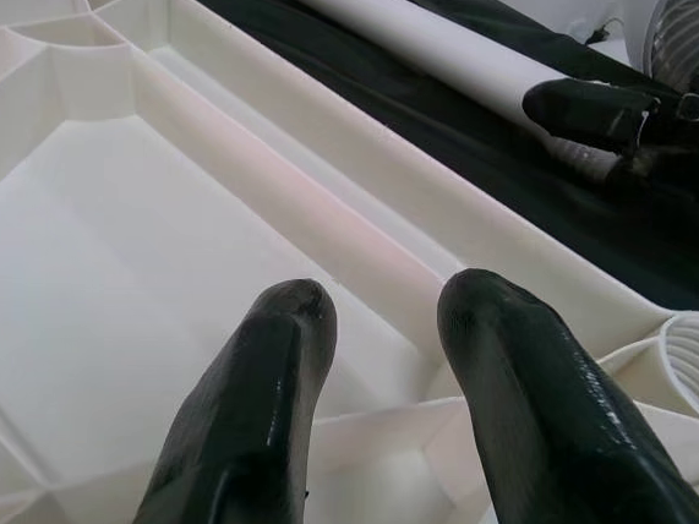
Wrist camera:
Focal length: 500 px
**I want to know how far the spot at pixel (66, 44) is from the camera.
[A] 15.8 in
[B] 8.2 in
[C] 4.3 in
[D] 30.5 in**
B

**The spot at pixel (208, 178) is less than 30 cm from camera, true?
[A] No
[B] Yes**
B

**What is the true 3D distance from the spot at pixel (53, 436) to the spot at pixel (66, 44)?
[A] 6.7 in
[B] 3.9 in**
A

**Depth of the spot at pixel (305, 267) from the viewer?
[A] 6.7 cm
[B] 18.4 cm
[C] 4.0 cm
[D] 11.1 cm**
B

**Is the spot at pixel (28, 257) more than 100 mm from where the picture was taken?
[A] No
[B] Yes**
B

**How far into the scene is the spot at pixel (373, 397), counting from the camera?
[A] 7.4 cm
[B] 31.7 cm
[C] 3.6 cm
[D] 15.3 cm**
D

